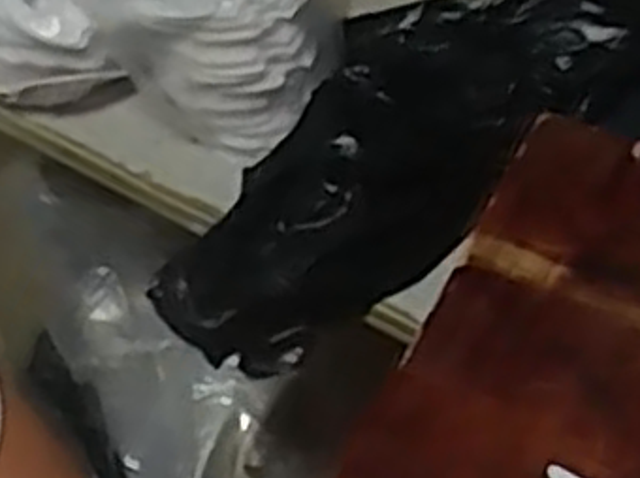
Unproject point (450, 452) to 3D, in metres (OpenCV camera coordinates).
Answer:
(0.060, 0.097, 0.561)

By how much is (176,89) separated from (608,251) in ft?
1.096

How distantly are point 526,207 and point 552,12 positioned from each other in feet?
0.766

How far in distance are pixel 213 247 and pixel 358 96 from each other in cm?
13.8

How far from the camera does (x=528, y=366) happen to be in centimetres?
58.8

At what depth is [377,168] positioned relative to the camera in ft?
2.599

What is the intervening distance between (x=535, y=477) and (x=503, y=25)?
0.392 meters

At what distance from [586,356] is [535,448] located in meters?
0.059

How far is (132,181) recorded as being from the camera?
2.775 feet

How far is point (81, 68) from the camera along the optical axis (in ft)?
2.766

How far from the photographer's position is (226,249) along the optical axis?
0.811 meters

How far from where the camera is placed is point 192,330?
74.1 cm

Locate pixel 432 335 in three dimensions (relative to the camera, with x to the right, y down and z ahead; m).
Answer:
(0.056, 0.048, 0.611)

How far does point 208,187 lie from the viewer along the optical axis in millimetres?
893

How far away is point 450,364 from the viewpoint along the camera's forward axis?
59.4 cm

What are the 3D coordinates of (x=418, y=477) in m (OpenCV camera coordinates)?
(0.044, 0.106, 0.553)

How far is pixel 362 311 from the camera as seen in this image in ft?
2.562

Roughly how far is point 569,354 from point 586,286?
44mm
